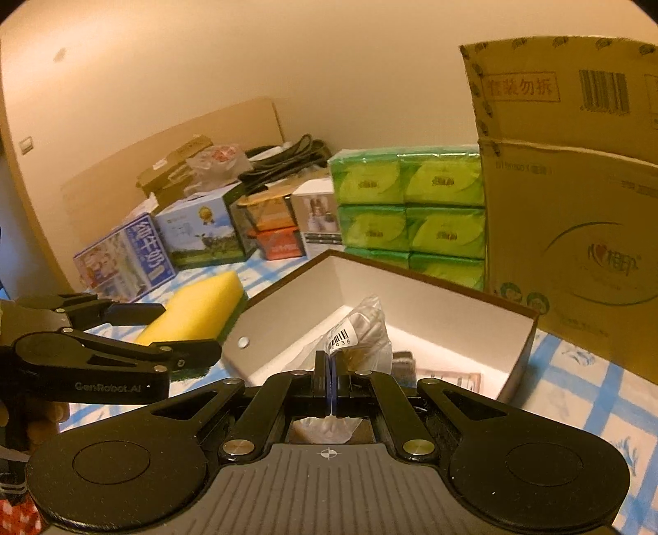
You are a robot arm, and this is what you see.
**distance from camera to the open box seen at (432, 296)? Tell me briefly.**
Roughly 38.1 cm from the viewpoint.

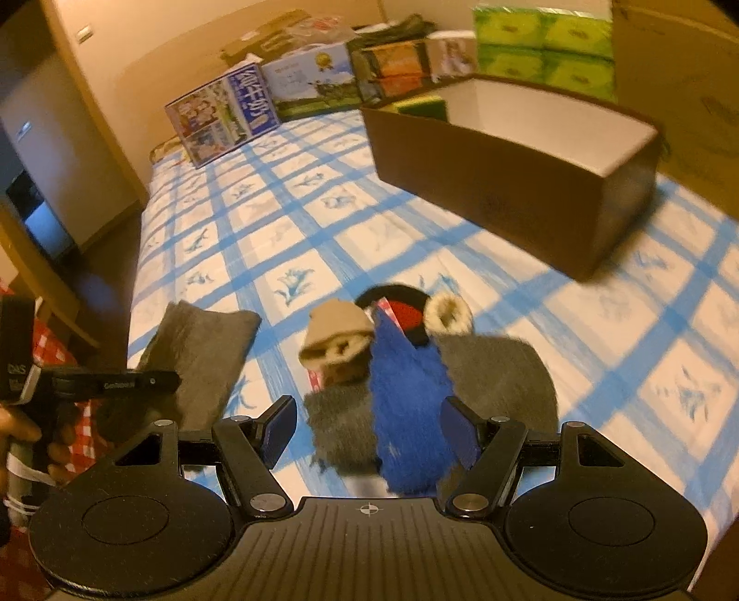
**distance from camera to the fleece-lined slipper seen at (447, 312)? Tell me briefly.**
Roughly 27.8 cm from the viewpoint.

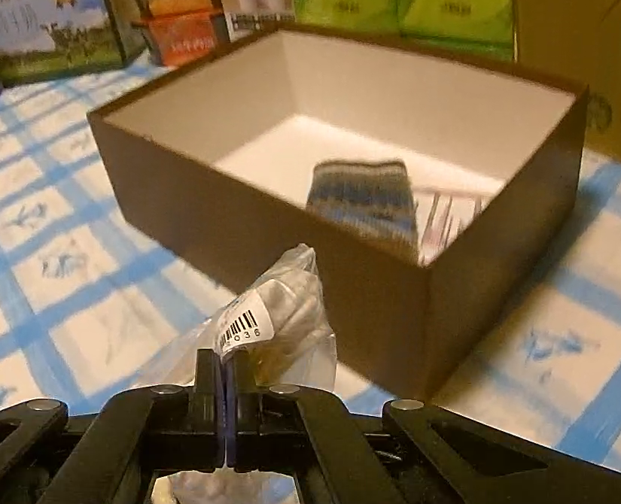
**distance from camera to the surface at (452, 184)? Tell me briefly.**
Roughly 50.0 cm from the viewpoint.

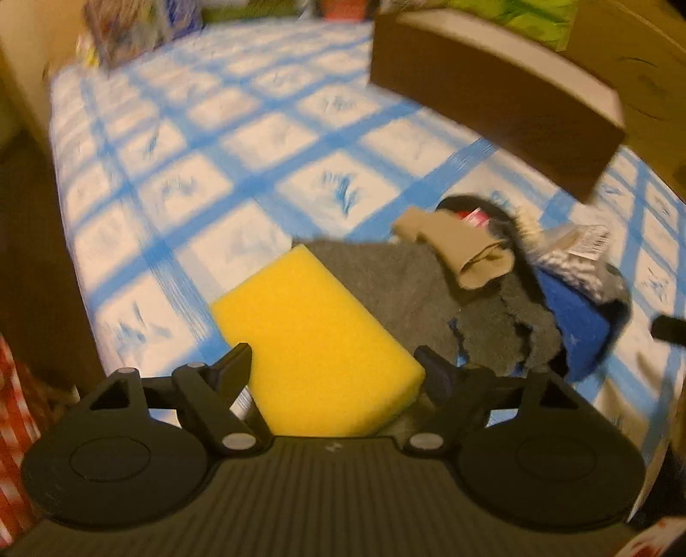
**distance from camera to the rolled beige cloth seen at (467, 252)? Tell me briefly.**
Roughly 20.5 cm from the viewpoint.

